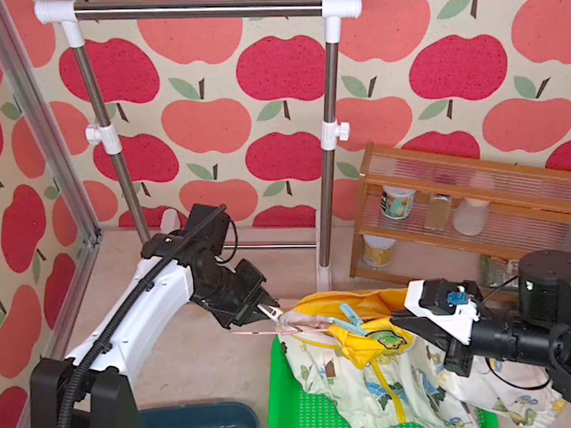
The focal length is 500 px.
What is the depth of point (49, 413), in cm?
48.0
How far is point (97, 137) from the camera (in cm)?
82.4
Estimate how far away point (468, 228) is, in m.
1.007
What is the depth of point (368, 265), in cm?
114.5
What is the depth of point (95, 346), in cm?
50.7
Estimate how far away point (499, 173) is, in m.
0.948
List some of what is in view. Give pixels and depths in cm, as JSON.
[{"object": "small glass jar", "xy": [438, 203], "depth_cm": 97.0}, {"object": "white plastic bottle", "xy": [469, 214], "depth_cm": 100.4}]
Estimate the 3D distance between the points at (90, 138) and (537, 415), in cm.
80.0
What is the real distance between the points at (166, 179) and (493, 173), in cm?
70.6
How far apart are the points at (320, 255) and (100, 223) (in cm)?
59.0
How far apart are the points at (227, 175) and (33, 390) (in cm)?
76.1
